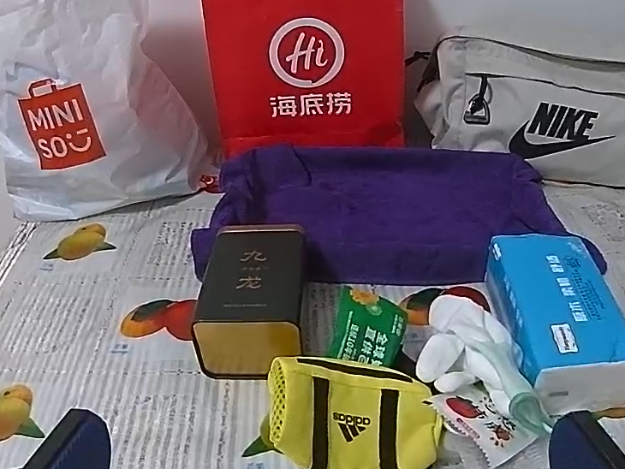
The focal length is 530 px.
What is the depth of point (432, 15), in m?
0.673
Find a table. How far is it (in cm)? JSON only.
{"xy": [169, 441], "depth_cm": 34.9}
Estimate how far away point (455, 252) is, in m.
0.462
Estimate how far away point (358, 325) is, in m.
0.368
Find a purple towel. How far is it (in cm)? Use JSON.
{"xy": [383, 205], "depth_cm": 58.4}
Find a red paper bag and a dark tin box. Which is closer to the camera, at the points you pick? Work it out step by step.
Red paper bag: at (302, 56), depth ≈ 56.7 cm
Dark tin box: at (251, 299), depth ≈ 37.4 cm
Depths: 37.4 < 56.7
Closer to the camera: dark tin box
